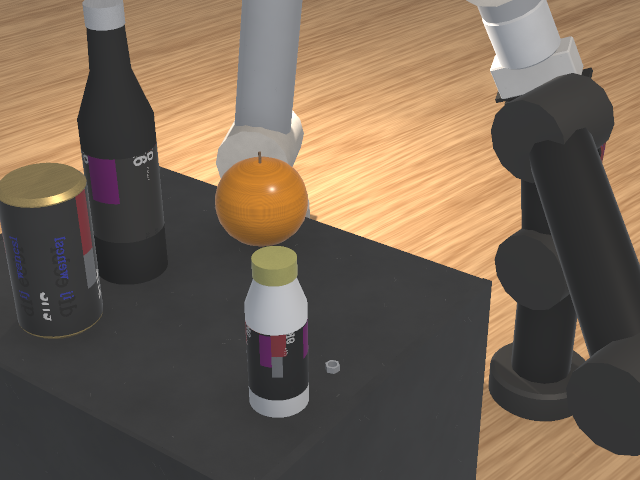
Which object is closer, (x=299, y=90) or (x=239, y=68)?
(x=239, y=68)

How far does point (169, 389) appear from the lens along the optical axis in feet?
2.583

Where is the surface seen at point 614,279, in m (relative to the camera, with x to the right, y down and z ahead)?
(0.235, 0.032, 0.877)

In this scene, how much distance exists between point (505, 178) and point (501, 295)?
313 mm

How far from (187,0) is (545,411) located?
4.825 ft

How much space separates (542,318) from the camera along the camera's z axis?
3.561 feet

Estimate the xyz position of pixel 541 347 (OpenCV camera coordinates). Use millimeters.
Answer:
(223, 108, 1102)

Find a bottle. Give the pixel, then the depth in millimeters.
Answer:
(120,154), 848 millimeters

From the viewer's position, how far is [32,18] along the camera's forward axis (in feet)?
7.301

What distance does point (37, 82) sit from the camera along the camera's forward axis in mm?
1930

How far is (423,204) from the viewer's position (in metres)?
1.530

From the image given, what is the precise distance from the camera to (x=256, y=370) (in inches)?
29.33

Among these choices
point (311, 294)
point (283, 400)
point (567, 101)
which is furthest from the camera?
point (567, 101)

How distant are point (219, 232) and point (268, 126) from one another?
414 millimetres

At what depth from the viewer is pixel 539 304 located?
1061 millimetres

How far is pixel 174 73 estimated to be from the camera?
1960 mm

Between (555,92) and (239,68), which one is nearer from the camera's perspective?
(555,92)

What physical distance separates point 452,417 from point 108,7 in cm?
43.3
